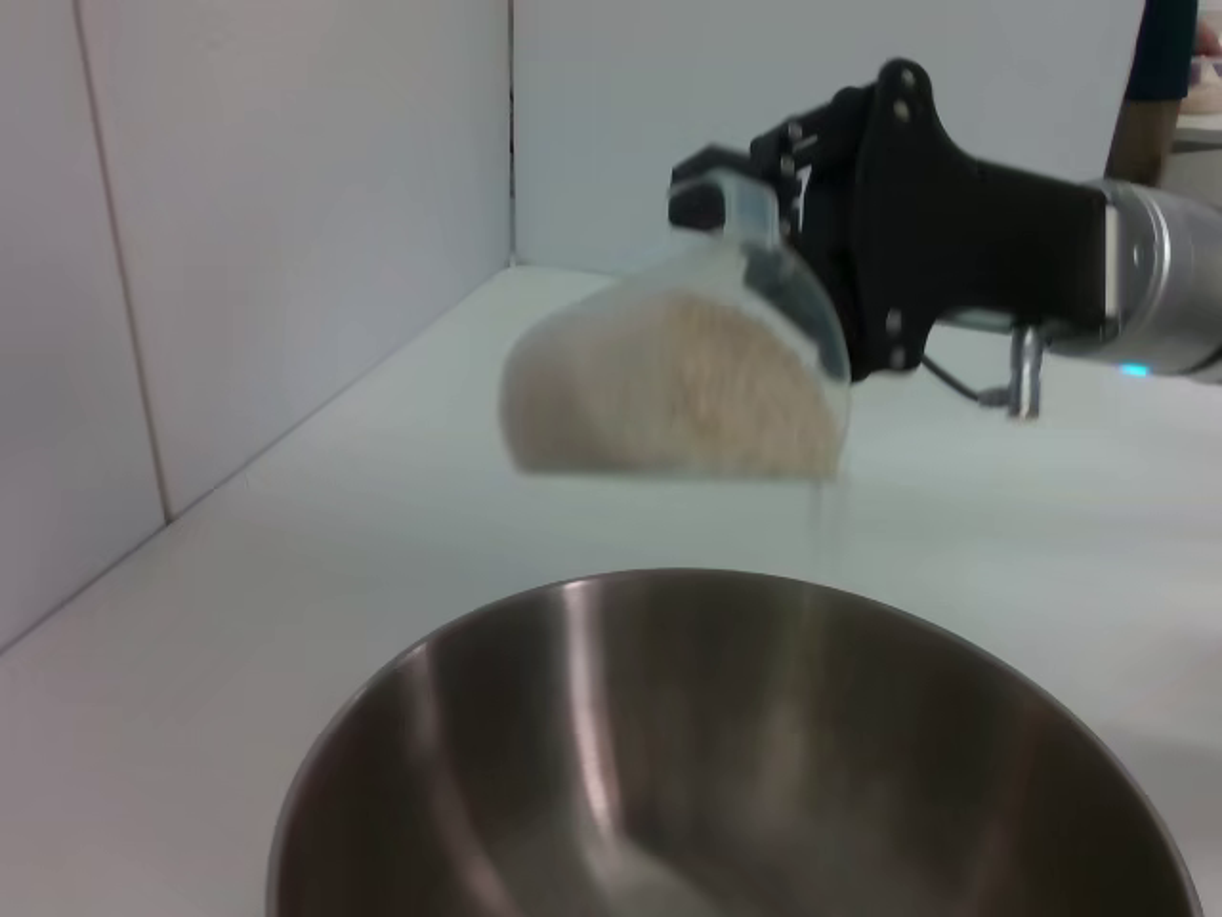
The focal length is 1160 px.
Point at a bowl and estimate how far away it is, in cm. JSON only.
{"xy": [676, 744], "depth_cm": 40.0}
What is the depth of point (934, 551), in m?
0.555
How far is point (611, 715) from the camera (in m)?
0.397
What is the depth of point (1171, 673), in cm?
48.2
